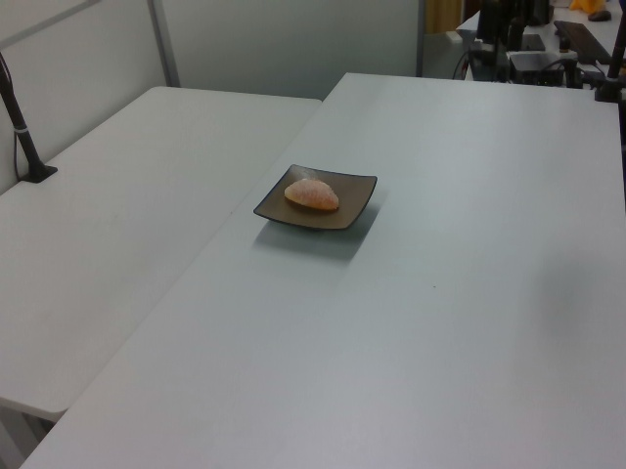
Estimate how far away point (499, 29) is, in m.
0.909
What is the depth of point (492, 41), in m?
0.902
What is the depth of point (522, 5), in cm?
92.5
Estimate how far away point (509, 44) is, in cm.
100.2
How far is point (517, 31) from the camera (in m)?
0.983
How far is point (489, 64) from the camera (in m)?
0.943
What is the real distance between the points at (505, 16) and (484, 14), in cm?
4.5
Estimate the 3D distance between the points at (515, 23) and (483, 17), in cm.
12.1
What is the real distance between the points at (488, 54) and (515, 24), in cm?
10.3
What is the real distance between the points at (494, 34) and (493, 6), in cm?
4.2
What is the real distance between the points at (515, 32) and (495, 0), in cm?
12.9
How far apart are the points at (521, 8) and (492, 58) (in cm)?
9.0
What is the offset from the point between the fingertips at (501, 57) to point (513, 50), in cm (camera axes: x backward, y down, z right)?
-2.6, -1.9, 2.8
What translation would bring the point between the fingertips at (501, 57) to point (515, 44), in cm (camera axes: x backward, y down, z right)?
-1.9, -2.7, 3.0
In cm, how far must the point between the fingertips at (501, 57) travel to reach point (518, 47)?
4.5
